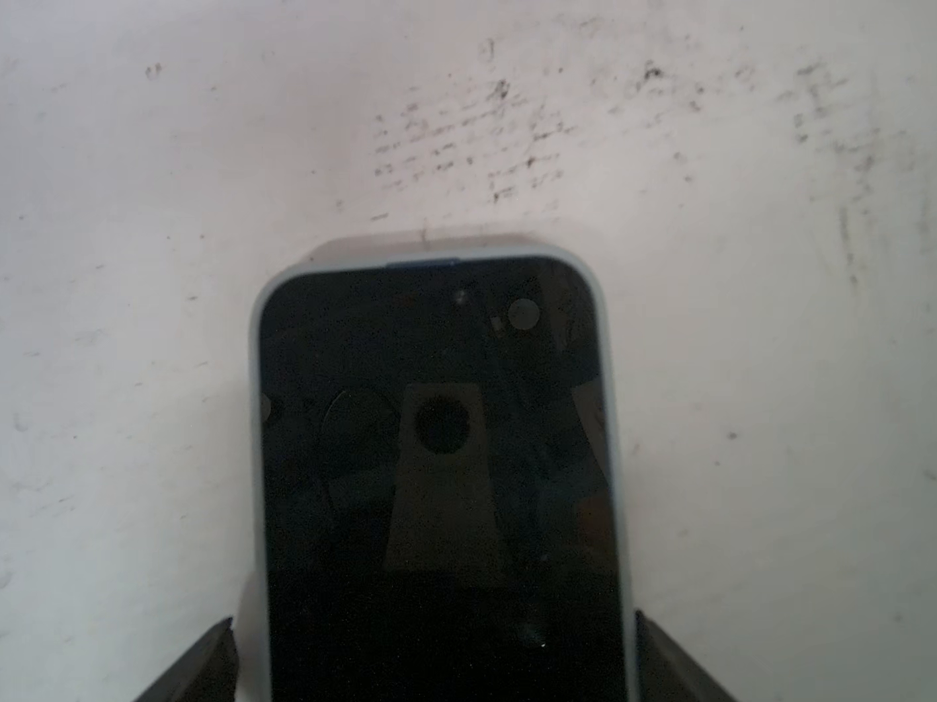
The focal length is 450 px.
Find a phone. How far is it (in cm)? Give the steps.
Location: (445, 673)
Endpoints: (257, 542), (615, 515)
Span in pixels = sqrt((615 - 257)^2 + (542 - 515)^2) = 359 px
Actual span ≈ 7.7 cm
Distance from the camera = focal length * actual span / span in pixels = 450 * 7.7 / 359 = 9.7 cm
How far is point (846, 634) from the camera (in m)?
0.098
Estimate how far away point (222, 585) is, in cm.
10.0
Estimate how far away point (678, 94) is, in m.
0.107
